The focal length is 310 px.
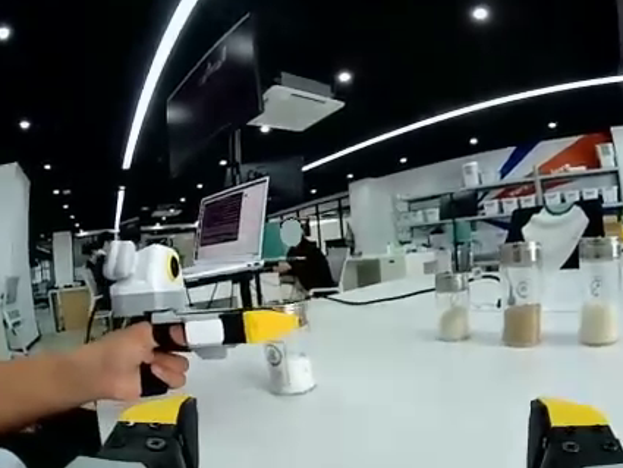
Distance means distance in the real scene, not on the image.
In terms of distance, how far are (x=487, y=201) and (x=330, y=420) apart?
5.40 metres

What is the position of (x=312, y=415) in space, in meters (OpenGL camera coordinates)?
(-0.004, -0.146, -0.220)

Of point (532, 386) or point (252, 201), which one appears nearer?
point (532, 386)

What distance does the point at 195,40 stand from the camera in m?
2.38

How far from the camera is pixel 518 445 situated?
0.12 meters

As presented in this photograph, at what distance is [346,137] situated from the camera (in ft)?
16.43

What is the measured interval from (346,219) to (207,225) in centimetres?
510.2

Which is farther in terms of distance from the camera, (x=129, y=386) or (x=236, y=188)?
(x=236, y=188)

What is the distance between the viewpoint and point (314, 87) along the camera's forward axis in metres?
3.08

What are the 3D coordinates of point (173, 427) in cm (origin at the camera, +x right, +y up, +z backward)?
(-5.1, -6.4, -8.4)

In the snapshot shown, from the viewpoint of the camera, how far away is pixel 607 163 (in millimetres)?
2865

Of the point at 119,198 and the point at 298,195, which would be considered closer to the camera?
the point at 298,195

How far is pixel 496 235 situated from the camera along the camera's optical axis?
446.6 centimetres

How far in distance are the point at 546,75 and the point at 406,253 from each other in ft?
9.97

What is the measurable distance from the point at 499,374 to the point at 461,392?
0.05 meters

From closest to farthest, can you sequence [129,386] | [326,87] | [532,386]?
[532,386] < [129,386] < [326,87]

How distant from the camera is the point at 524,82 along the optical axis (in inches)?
116.82

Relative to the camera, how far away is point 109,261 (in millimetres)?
242

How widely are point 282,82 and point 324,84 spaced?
577 mm

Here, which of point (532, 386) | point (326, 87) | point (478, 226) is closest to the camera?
point (532, 386)

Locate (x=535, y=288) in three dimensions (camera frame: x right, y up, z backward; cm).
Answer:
(24.5, -5.6, -27.3)

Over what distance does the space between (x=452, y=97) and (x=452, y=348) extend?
427.3 cm

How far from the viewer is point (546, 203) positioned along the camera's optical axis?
3.75 meters
